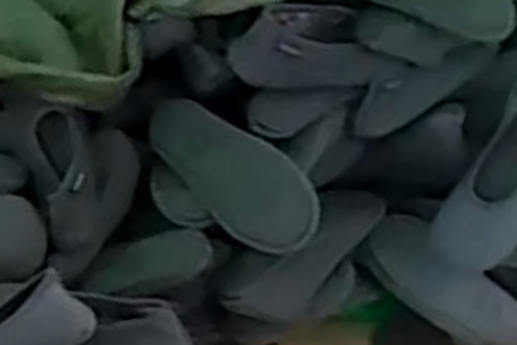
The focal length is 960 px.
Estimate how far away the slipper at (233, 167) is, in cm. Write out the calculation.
Opposite edges: (162, 102), (305, 244)
True size across the line of sight ≈ 22.0 cm
Apparent size = √((305 − 162)² + (244 − 102)²) = 202 px
Distance from the camera = focal length × true size ÷ apparent size = 960 × 22.0 ÷ 202 = 104.6 cm
